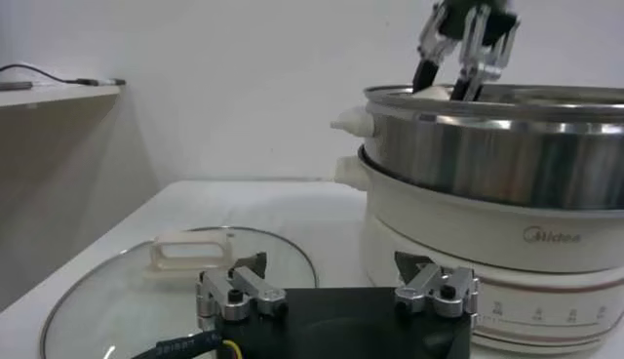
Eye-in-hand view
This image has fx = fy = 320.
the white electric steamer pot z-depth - 22.5cm.
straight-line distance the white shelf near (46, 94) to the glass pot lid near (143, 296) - 38.0cm.
